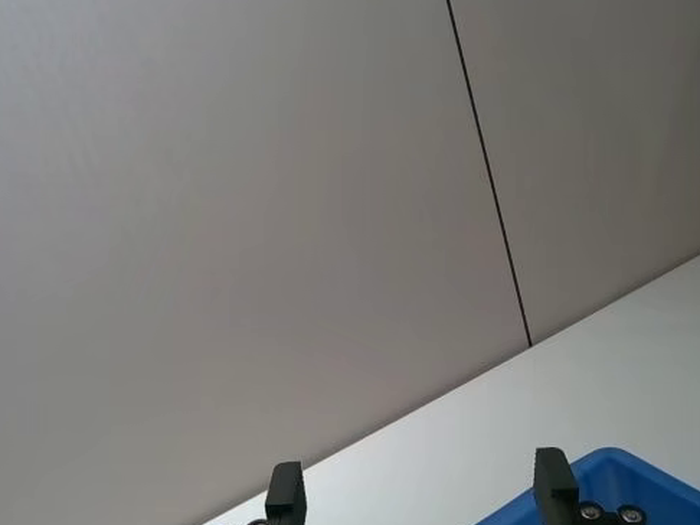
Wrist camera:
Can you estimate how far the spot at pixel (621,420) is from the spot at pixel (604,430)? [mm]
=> 20 mm
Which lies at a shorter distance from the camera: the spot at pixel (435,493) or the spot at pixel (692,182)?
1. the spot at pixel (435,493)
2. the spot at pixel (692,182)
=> 1
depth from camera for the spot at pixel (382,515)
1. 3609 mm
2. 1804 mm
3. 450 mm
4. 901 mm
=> 3
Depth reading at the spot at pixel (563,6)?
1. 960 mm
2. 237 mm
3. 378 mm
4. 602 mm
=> 4
